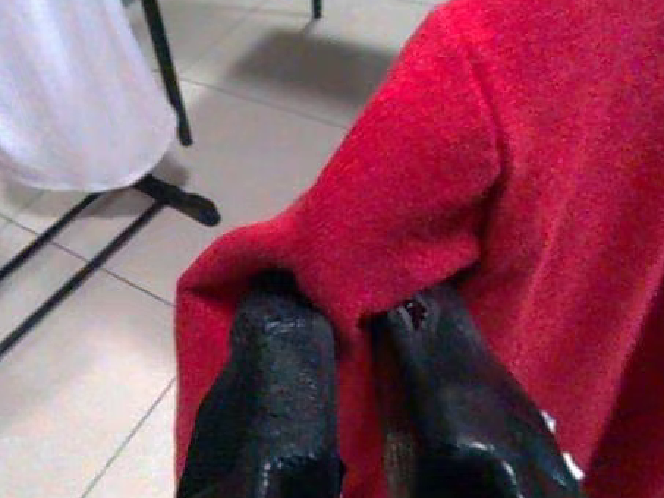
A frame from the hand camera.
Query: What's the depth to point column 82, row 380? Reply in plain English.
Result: 912 mm or so.
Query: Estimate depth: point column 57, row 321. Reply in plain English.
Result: I'd estimate 969 mm.
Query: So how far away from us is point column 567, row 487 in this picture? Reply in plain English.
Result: That's 62 mm.
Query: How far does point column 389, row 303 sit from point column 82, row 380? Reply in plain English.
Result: My estimate is 951 mm.
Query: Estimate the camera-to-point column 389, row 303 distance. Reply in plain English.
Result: Approximately 73 mm.
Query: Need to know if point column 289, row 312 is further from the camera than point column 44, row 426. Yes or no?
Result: no
